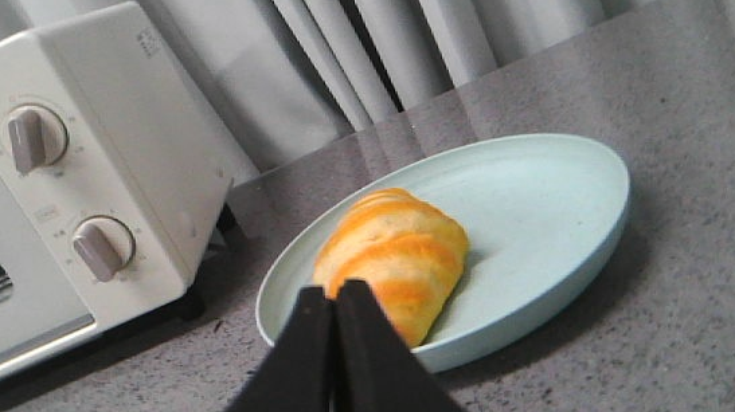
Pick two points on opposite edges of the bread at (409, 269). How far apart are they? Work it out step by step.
Real span ≈ 6.7 cm
Edge pixels: (337, 224), (451, 295)
Apparent span = √((451 - 337)² + (295 - 224)²) = 134 px
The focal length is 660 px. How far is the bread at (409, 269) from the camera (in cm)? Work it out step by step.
Distance from the camera = focal length × real span / apparent span = 660 × 6.7 / 134 = 33.0 cm
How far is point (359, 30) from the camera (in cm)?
66.5
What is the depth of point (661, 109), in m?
0.407
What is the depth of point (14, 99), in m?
0.371
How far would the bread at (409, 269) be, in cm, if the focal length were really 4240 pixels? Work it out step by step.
Distance from the camera = focal length × real span / apparent span = 4240 × 6.7 / 134 = 212.0 cm
